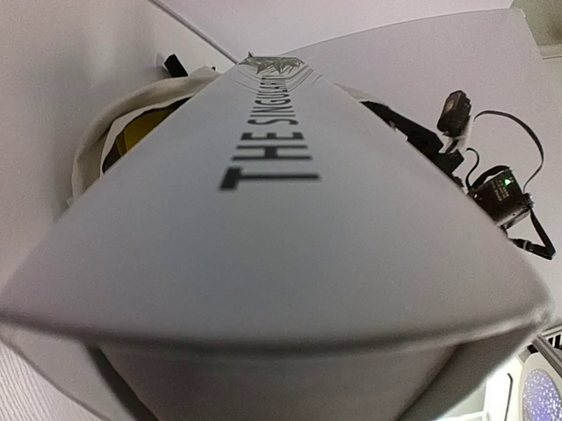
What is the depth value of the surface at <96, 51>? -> 32.4 cm.
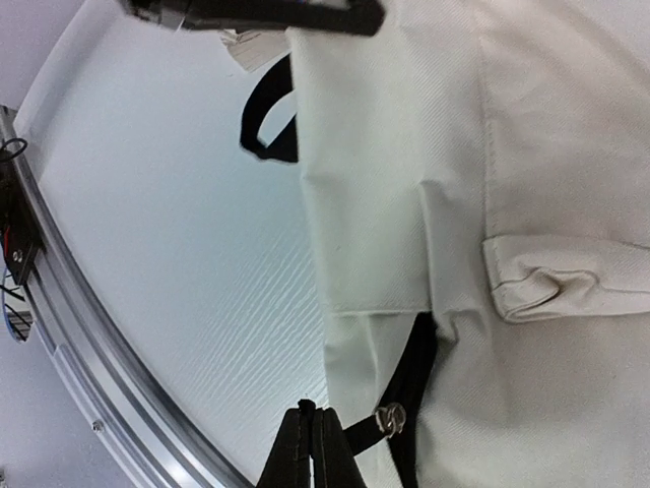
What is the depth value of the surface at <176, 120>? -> 24.4 cm.
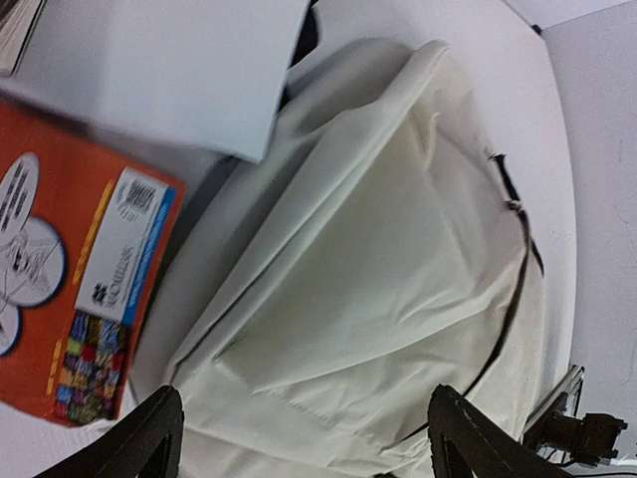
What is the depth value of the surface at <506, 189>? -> 26.5 cm.
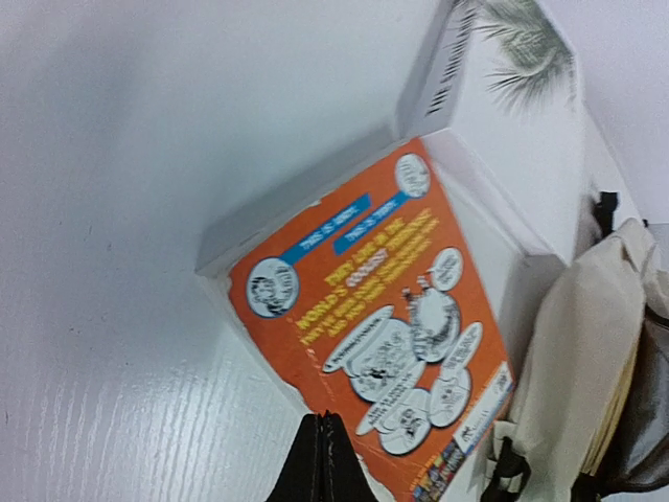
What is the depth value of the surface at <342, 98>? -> 18.5 cm.
